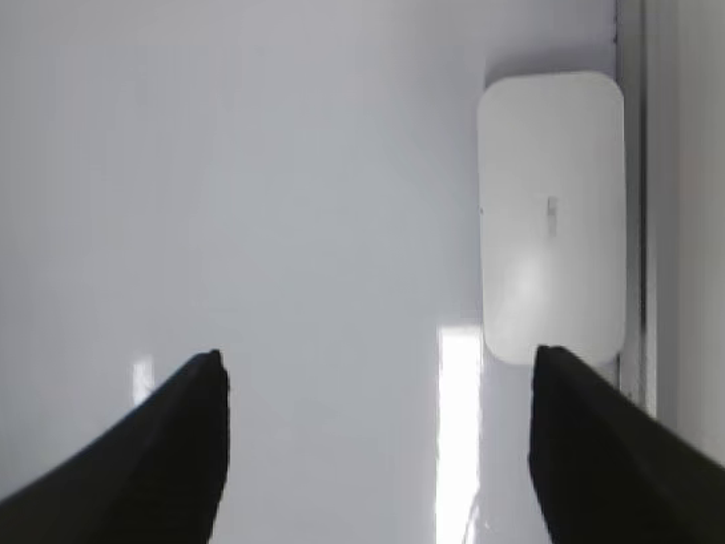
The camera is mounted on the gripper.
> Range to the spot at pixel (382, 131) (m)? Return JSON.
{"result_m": 0.316}
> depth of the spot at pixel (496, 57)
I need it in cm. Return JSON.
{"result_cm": 29.8}
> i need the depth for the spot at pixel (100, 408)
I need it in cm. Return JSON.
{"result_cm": 37.5}
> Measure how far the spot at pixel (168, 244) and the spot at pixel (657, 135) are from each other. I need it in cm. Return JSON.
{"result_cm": 24.7}
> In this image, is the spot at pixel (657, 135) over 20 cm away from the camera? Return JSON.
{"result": true}
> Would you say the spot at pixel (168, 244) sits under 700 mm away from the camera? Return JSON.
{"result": true}
